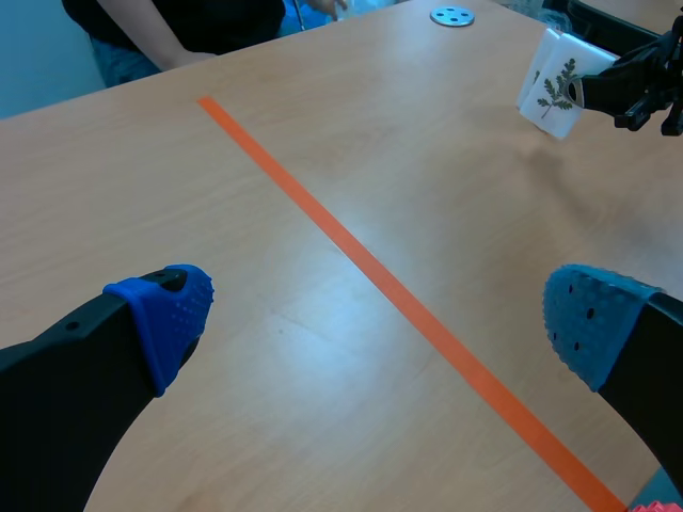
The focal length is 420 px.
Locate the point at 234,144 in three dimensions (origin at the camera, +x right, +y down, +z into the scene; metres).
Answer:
(-0.123, -0.134, 0.466)

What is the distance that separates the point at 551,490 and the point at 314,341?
18.9cm

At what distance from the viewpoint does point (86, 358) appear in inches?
2.76

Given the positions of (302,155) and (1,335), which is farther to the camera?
(302,155)

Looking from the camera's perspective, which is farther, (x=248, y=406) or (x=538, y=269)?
(x=538, y=269)

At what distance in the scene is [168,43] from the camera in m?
0.71

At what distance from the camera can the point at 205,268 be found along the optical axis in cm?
36.5

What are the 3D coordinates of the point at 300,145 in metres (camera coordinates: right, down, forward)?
(-0.050, -0.133, 0.469)

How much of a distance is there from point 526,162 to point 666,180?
0.15 meters

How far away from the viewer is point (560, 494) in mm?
268

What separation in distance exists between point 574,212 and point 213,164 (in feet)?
1.24

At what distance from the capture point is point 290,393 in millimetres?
302

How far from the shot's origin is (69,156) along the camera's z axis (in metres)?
0.45

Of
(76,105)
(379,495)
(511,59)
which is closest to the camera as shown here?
(379,495)

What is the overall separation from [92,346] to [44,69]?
0.95 m

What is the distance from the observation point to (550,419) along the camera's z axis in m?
0.30

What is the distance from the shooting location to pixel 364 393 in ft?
1.00

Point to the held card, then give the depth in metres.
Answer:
(554, 82), 0.438 metres
